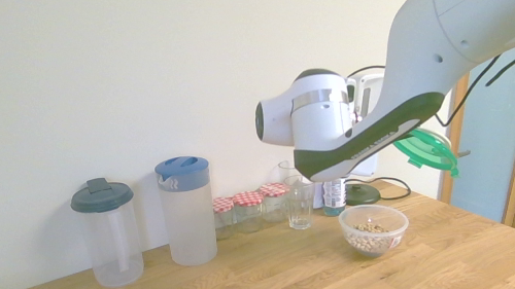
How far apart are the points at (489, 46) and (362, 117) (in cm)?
36.4
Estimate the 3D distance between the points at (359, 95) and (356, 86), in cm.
1.7
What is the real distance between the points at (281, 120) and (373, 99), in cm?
20.7
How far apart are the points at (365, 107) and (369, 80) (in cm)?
4.9
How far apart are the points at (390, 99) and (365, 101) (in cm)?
28.1
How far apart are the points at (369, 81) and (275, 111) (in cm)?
20.4
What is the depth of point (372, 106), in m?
0.78
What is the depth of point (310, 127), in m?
0.63
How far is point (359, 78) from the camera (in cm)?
74.7
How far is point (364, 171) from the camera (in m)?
0.82
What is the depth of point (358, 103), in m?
0.76
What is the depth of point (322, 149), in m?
0.62
